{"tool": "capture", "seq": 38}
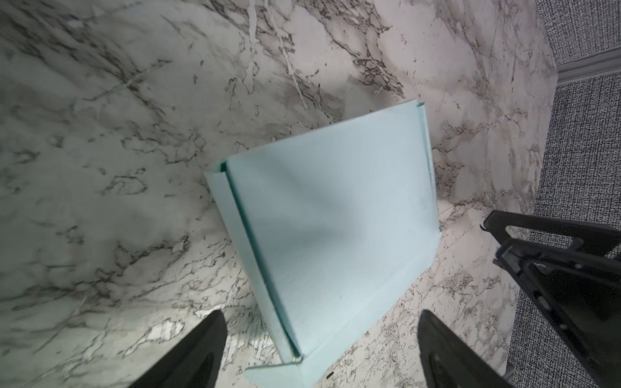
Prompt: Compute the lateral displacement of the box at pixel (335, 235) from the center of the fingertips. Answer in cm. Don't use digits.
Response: one centimetre right

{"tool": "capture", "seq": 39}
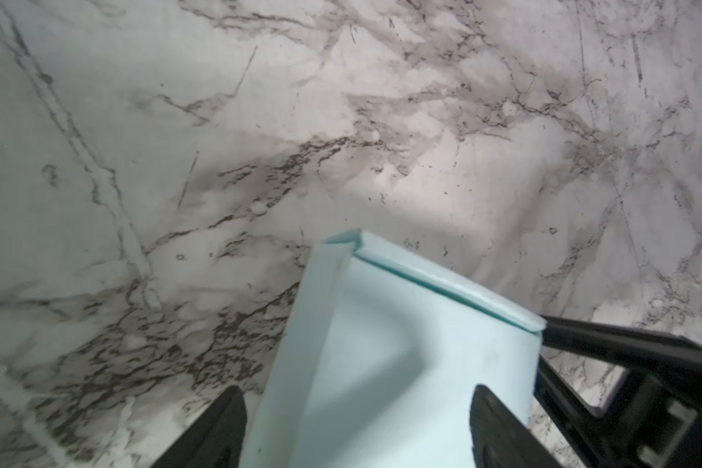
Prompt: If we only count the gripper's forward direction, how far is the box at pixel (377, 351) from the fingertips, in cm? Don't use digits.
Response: one centimetre

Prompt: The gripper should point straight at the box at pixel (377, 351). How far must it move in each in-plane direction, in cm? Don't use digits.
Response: one centimetre right; one centimetre up

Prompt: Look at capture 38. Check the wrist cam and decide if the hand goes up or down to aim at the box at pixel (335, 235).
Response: up

